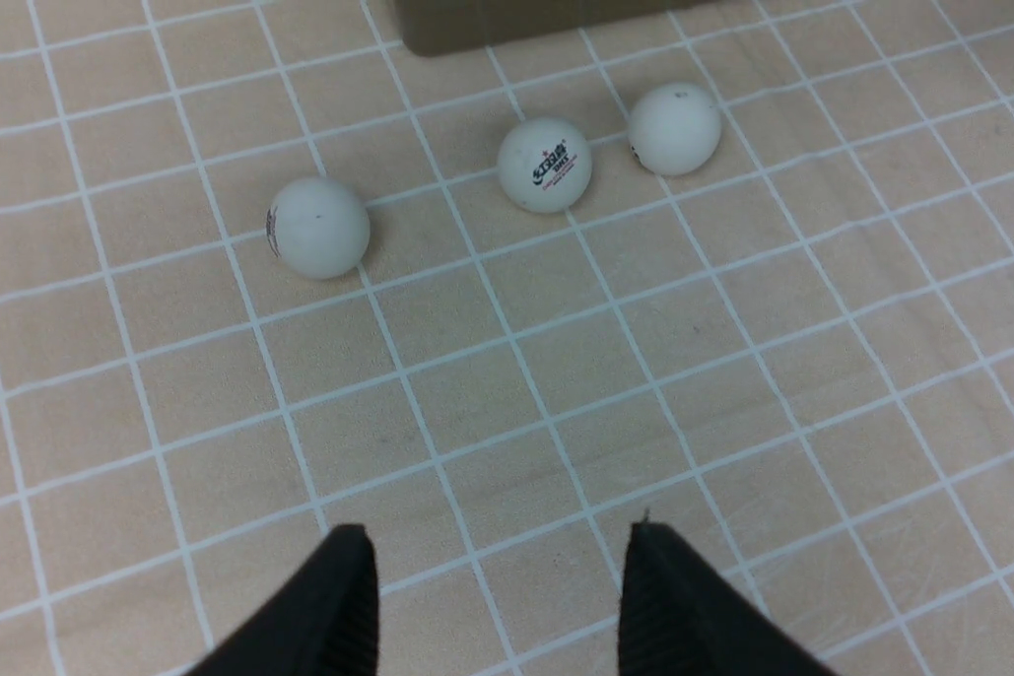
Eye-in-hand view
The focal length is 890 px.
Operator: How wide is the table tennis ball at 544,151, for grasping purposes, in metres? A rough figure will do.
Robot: 0.04 meters
